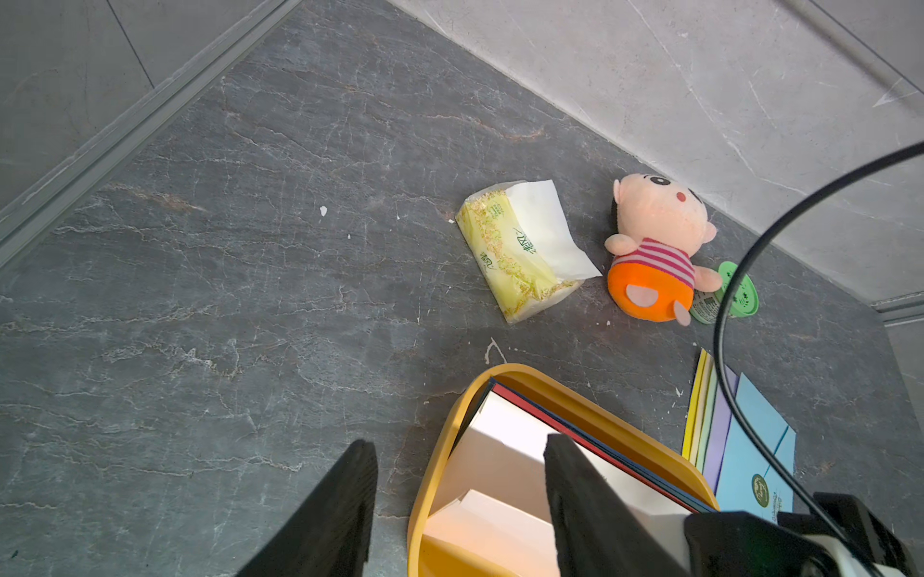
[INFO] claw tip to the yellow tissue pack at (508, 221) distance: 0.257 m
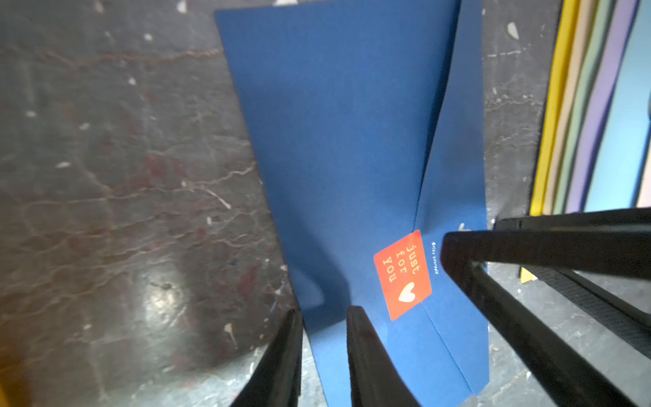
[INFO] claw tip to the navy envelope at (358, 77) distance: 0.093 m
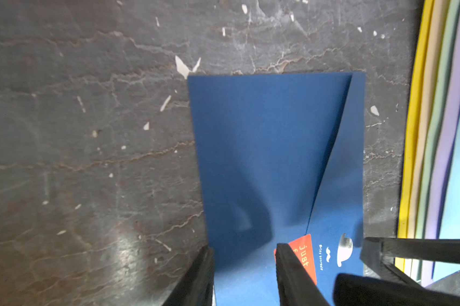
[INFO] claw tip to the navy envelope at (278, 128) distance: 0.067 m
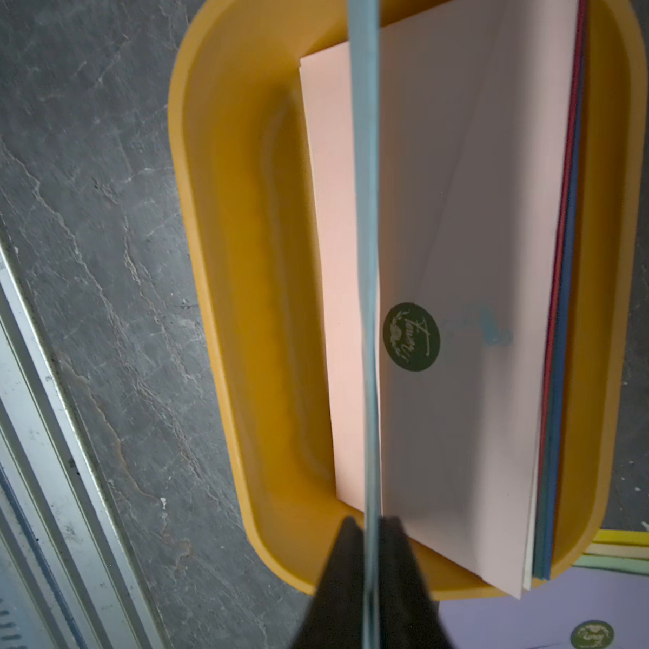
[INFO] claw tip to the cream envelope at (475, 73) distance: 0.135 m
